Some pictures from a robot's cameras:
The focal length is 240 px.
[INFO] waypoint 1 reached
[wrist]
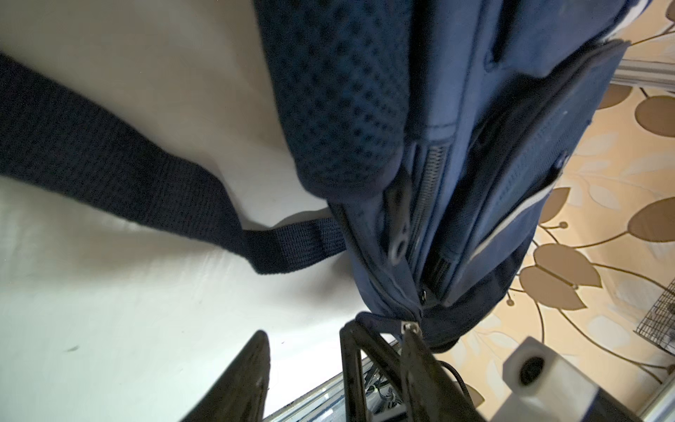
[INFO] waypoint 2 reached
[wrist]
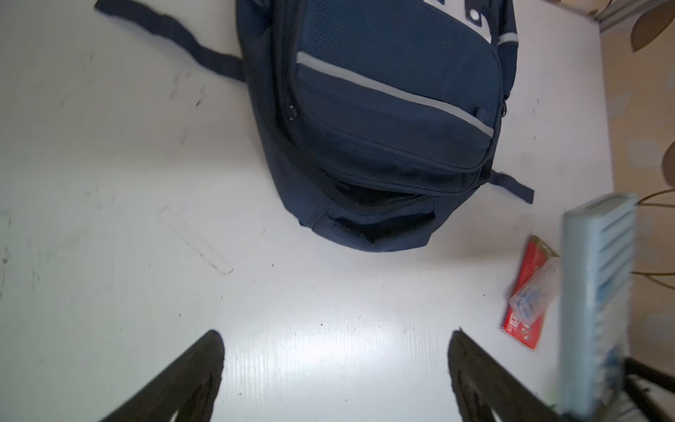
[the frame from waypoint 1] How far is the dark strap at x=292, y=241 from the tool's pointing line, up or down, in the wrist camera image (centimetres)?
The vertical component of the dark strap at x=292, y=241's offset from the gripper axis, in the wrist image, is 1.1 centimeters up.
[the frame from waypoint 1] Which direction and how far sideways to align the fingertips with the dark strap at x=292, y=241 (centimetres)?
The side offset from the fingertips to the dark strap at x=292, y=241 works out to 2.5 centimeters left.
